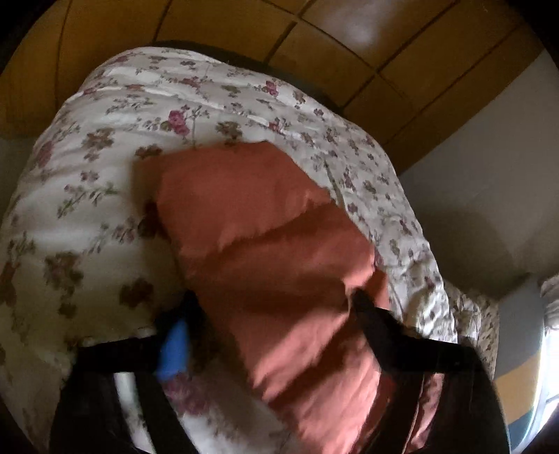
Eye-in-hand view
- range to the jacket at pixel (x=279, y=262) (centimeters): 11.1
